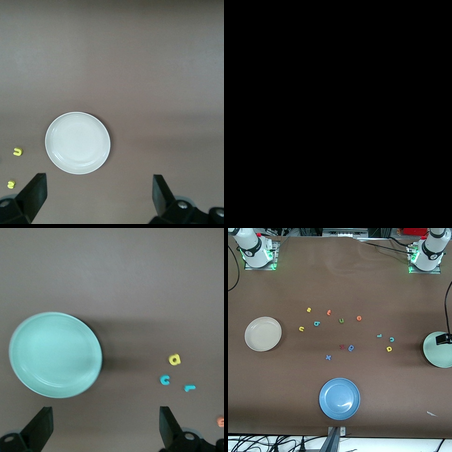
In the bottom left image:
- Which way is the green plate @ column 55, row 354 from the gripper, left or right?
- left
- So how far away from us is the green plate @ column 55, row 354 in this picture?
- 41.6 centimeters
